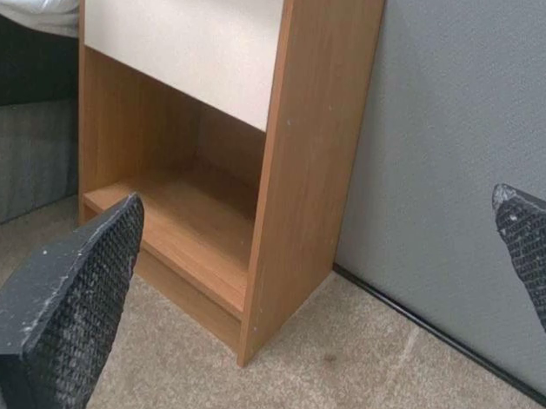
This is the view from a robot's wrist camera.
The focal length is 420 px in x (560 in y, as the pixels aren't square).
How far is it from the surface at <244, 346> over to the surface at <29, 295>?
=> Around 43.4 centimeters.
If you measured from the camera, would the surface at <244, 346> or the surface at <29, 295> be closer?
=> It's the surface at <29, 295>.
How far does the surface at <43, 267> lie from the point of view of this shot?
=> Close to 9.1 centimeters.
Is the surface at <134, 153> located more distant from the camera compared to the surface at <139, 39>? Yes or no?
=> yes
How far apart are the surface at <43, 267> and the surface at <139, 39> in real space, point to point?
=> I get 44.0 centimeters.
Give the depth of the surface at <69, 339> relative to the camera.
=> Its depth is about 8.5 centimeters.
